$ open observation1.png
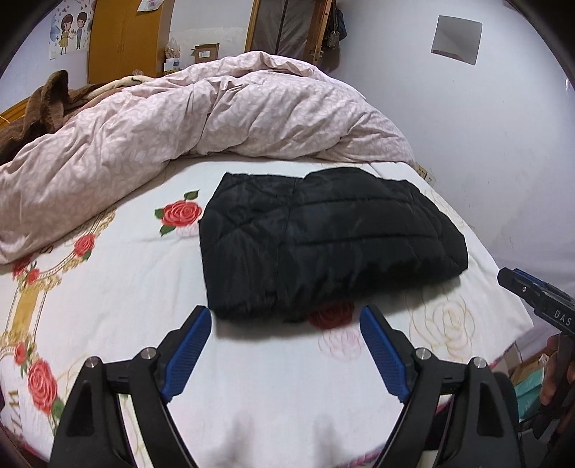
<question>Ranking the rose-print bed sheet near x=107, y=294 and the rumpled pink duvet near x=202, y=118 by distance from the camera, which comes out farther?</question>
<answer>The rumpled pink duvet.</answer>
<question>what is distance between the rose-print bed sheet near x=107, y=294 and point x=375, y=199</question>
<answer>18.6 in.</answer>
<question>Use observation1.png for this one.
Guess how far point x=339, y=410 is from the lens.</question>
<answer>8.8 in.</answer>
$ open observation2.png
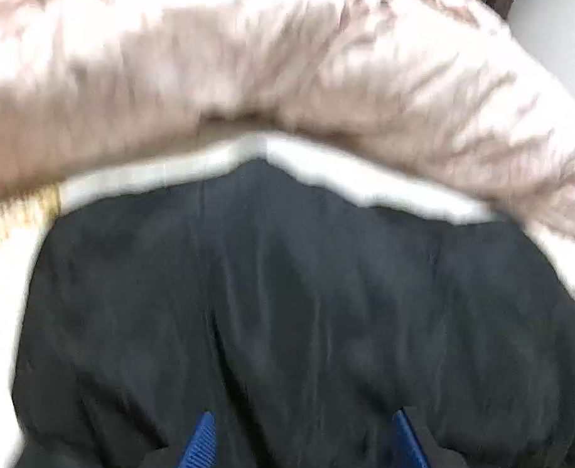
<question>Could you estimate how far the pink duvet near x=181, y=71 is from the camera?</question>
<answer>13.5 in.</answer>
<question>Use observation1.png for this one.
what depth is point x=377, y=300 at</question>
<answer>13.6 in.</answer>
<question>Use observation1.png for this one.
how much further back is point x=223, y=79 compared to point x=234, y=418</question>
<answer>10.9 in.</answer>
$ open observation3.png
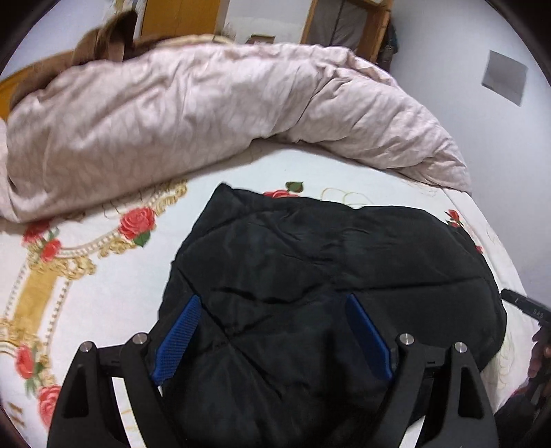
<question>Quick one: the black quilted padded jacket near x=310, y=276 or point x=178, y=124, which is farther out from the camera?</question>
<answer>Point x=178, y=124.</answer>
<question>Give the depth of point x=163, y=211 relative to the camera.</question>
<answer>11.6 in.</answer>
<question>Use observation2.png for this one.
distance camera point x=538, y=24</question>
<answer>64.3 in.</answer>
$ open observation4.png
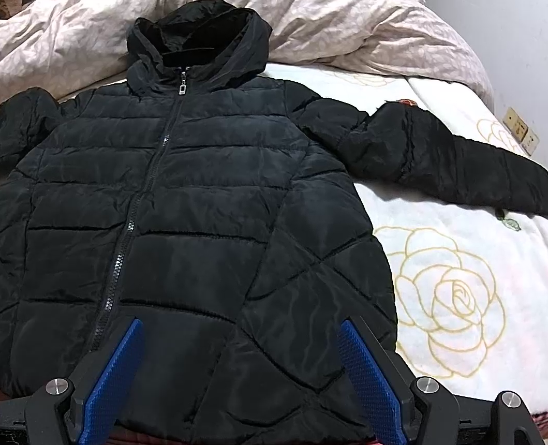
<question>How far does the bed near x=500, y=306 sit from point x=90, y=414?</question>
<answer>15.4 in.</answer>
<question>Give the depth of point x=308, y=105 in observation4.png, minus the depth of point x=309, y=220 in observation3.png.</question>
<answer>11.0 in.</answer>
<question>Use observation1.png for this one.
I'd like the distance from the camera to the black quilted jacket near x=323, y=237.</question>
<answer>11.0 in.</answer>
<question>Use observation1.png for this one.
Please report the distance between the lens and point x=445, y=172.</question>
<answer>41.1 in.</answer>
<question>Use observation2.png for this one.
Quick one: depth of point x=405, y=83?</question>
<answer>17.8 in.</answer>
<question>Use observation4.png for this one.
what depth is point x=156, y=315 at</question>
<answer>9.6 in.</answer>
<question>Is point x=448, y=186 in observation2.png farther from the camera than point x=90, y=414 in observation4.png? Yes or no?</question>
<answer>Yes.</answer>
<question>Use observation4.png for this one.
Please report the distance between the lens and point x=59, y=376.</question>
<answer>7.7 in.</answer>
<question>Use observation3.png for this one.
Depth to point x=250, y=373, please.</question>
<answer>4.4 in.</answer>
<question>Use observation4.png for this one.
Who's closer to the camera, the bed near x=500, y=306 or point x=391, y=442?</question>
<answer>Point x=391, y=442.</answer>
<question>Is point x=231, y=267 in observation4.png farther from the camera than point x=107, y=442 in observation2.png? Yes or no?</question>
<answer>Yes.</answer>
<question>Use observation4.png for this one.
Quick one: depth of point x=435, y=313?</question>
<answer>11.5 in.</answer>
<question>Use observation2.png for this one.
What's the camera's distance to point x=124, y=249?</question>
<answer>7.8 in.</answer>
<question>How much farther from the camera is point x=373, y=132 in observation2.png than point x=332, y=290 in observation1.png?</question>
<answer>9.9 in.</answer>
